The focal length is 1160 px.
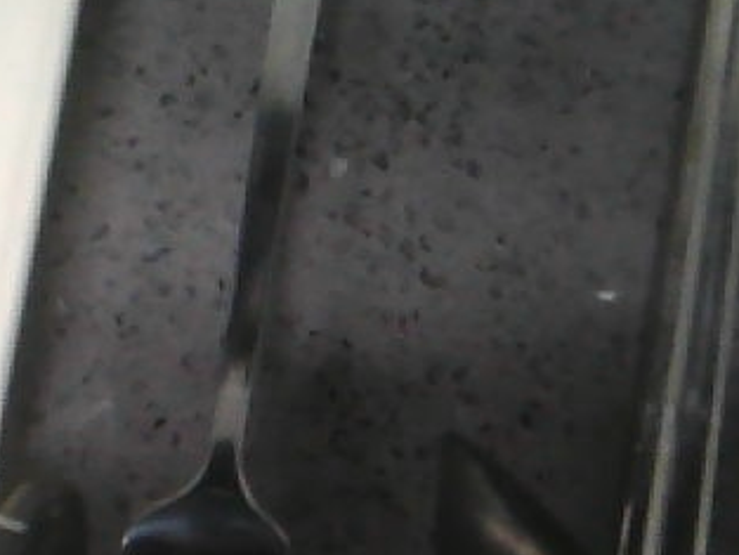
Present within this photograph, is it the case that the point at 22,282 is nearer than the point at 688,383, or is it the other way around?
the point at 22,282

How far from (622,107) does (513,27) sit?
0.021 meters

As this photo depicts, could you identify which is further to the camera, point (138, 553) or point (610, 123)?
point (610, 123)

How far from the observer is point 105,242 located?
0.172m

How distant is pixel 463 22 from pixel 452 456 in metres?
0.066

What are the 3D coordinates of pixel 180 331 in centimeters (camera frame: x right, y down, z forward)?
(-2.8, 0.8, 17.3)

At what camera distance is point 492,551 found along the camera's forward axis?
9.7 cm

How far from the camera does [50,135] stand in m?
0.162

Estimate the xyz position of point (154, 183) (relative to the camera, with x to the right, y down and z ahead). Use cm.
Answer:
(-3.2, -1.4, 17.3)

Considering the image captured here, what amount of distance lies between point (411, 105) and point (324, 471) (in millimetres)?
57

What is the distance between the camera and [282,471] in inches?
6.87

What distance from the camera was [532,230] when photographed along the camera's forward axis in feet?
0.594

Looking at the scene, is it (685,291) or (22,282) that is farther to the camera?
(685,291)

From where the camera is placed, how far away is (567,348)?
181 mm

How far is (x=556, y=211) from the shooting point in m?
0.182

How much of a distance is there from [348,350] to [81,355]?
4.0 centimetres

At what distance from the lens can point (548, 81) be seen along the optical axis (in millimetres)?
182

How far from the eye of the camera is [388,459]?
177 mm

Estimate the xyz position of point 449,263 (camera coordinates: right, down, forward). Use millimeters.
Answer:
(12, -2, 179)

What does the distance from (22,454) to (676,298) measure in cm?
10.1

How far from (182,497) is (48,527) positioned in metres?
0.067
